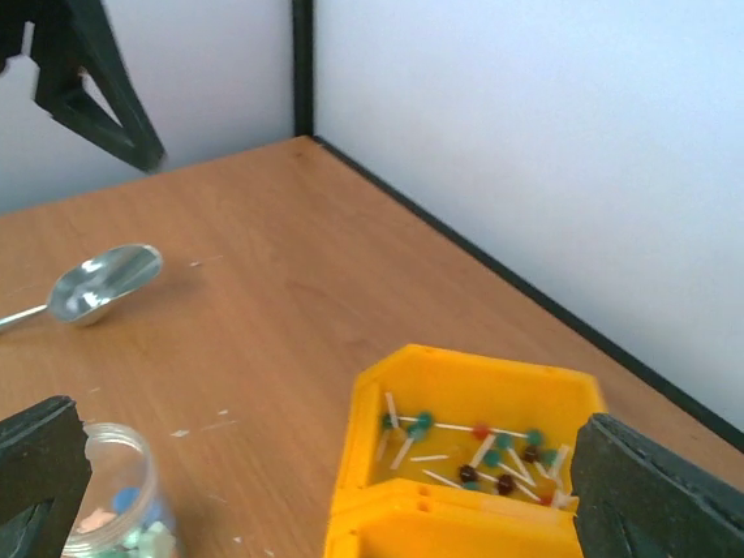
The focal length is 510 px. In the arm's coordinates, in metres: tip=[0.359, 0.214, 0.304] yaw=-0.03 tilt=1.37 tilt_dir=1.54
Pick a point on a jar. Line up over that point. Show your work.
Jar: at (125, 523)
Where the gripper would land: below the image
Offset right in the image ≈ -0.102 m
Offset up in the image ≈ 0.066 m
Image right, in the arm's axes = (cos(yaw), sin(yaw)) = (cos(-0.03), sin(-0.03)) = (1.000, -0.030)
Image up, in the arm's axes = (-sin(yaw), cos(yaw)) = (0.030, 1.000)
Move = offset right × image right + offset up × image up = -0.102 × (1.000, -0.030) + 0.066 × (0.030, 1.000) = (-0.100, 0.069) m
Goal = tip + move = (0.359, 0.214) + (-0.100, 0.069) = (0.259, 0.283) m
Length of the move = √((-0.100)² + 0.069²) = 0.121 m
Lined up before moving (within 0.02 m)? 0.121 ≥ 0.02, so no
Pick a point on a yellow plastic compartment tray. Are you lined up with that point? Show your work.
Yellow plastic compartment tray: at (400, 519)
Where the gripper would land: below the image
Offset right in the image ≈ 0.046 m
Offset up in the image ≈ 0.090 m
Image right, in the arm's axes = (cos(yaw), sin(yaw)) = (cos(-0.03), sin(-0.03)) = (1.000, -0.030)
Image up, in the arm's axes = (-sin(yaw), cos(yaw)) = (0.030, 1.000)
Move = offset right × image right + offset up × image up = 0.046 × (1.000, -0.030) + 0.090 × (0.030, 1.000) = (0.049, 0.089) m
Goal = tip + move = (0.359, 0.214) + (0.049, 0.089) = (0.408, 0.303) m
Length of the move = √(0.049² + 0.089²) = 0.102 m
Lined up (within 0.02 m)? 0.102 ≥ 0.02, so no
